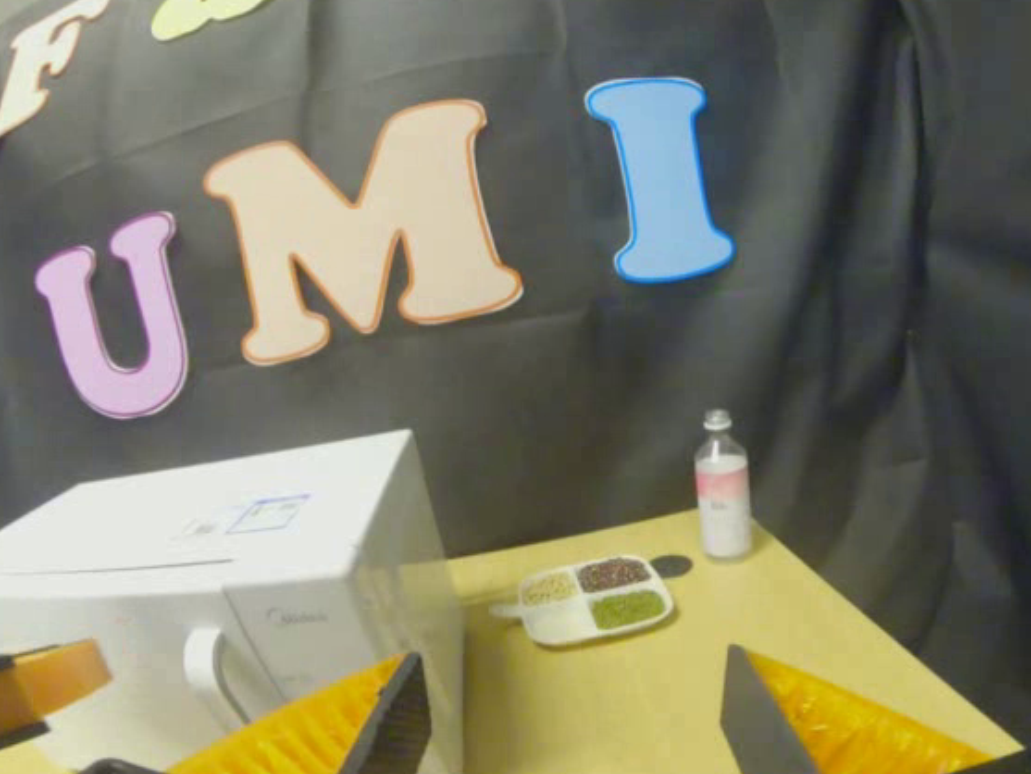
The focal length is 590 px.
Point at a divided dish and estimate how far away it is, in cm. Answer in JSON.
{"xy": [595, 600], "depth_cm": 59.8}
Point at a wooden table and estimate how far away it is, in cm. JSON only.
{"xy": [602, 734], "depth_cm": 41.1}
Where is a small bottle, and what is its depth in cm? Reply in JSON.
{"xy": [720, 486], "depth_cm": 60.8}
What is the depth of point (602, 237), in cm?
66.9
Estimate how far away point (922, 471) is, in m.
0.77
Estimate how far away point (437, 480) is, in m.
0.73
